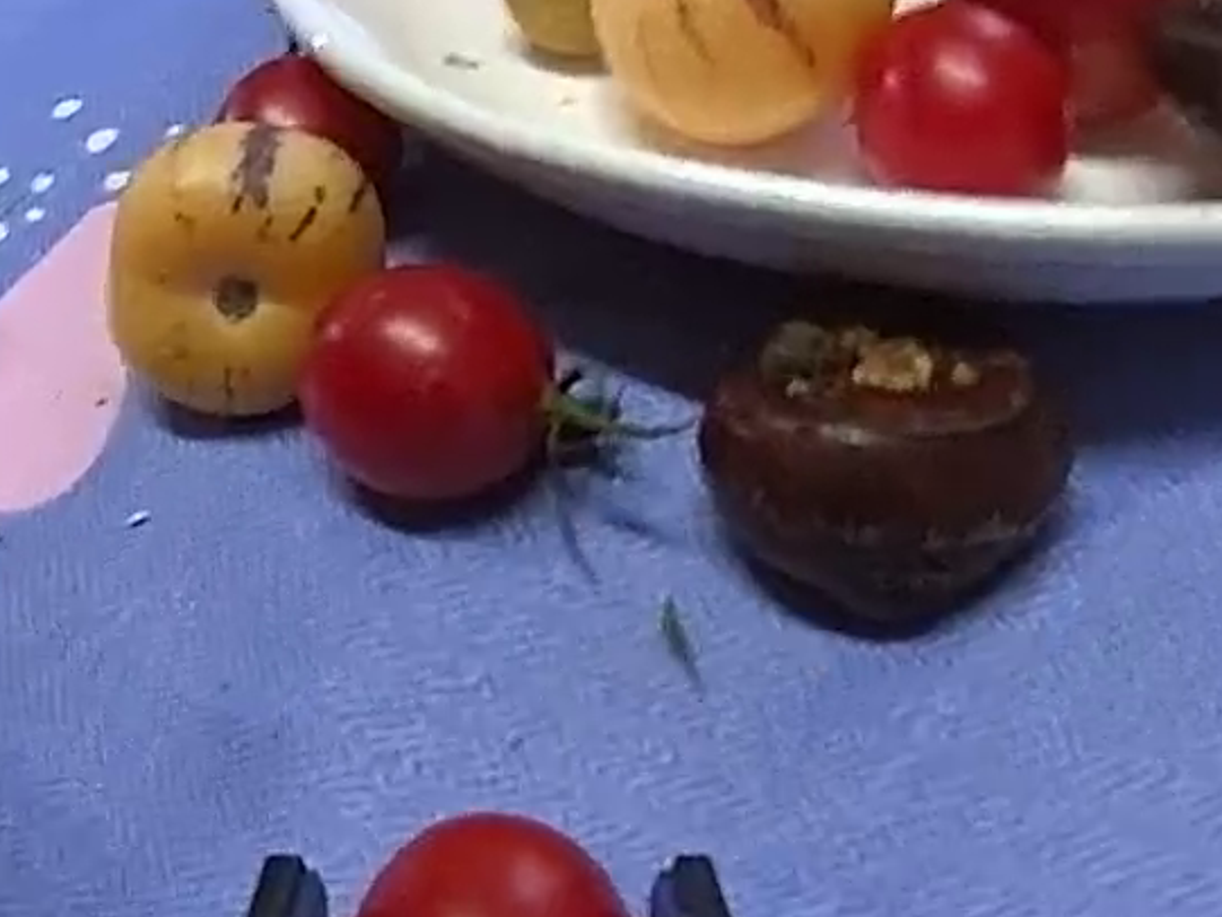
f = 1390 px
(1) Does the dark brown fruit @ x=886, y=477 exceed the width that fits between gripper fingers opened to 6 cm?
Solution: no
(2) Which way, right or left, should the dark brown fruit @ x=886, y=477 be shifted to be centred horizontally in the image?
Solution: left
